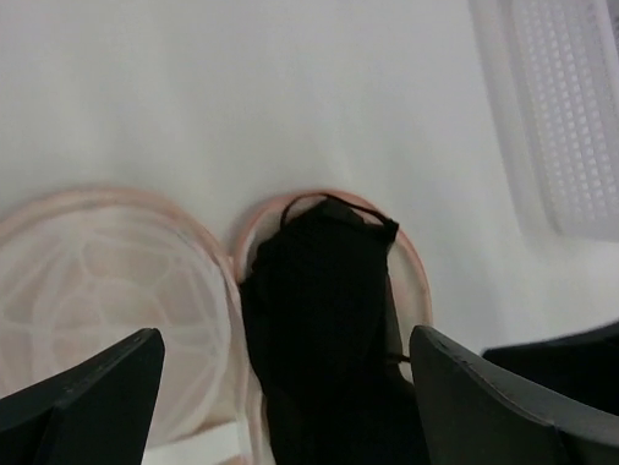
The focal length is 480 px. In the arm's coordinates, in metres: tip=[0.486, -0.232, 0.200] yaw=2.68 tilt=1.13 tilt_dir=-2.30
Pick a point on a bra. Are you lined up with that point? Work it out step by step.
Bra: pixel (332, 340)
Spot straight below the gripper: (154, 354)
Offset right in the picture ≈ 0.124 m
Offset up in the picture ≈ 0.010 m
Picture right, in the arm's axes = (cos(yaw), sin(yaw)) = (cos(2.68), sin(2.68)) = (-0.895, 0.445)
Picture up, in the arm's axes = (-sin(yaw), cos(yaw)) = (-0.445, -0.895)
Move = offset right × picture right + offset up × picture up = 0.124 × (-0.895, 0.445) + 0.010 × (-0.445, -0.895) = (-0.115, 0.046) m
Goal = tip + move = (0.486, -0.232) + (-0.115, 0.046) = (0.371, -0.186) m
Distance to move = √((-0.115)² + 0.046²) = 0.124 m
Lined up (within 0.02 m)? 0.124 ≥ 0.02, so no
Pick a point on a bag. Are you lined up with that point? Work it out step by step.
Bag: pixel (66, 290)
Spot straight below the gripper: (154, 354)
Offset right in the picture ≈ -0.054 m
Offset up in the picture ≈ 0.035 m
Picture right, in the arm's axes = (cos(yaw), sin(yaw)) = (cos(2.68), sin(2.68)) = (-0.895, 0.445)
Picture up, in the arm's axes = (-sin(yaw), cos(yaw)) = (-0.445, -0.895)
Move = offset right × picture right + offset up × picture up = -0.054 × (-0.895, 0.445) + 0.035 × (-0.445, -0.895) = (0.033, -0.055) m
Goal = tip + move = (0.486, -0.232) + (0.033, -0.055) = (0.519, -0.287) m
Distance to move = √(0.033² + (-0.055)²) = 0.064 m
Lined up (within 0.02 m)? 0.064 ≥ 0.02, so no
